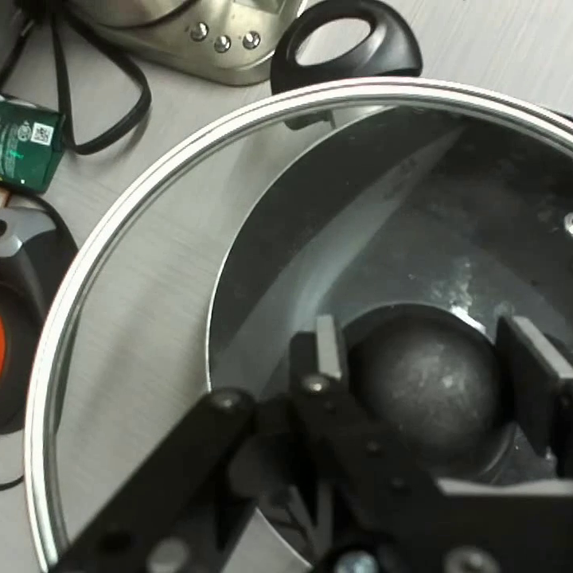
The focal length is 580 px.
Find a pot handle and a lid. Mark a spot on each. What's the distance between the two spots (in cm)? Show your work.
Pot handle: at (386, 54), depth ~ 31.0 cm
Lid: at (442, 201), depth ~ 22.7 cm
Offset in the image plane ~ 9.1 cm
Depth offset = 31.0 - 22.7 = 8.3 cm
Distance = sqrt(offset in the image plane**2 + depth offset**2) = sqrt(9.1**2 + 8.3**2) = 12.3 cm
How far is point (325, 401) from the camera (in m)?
0.119
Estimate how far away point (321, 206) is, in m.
0.231
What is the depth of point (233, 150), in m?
0.455
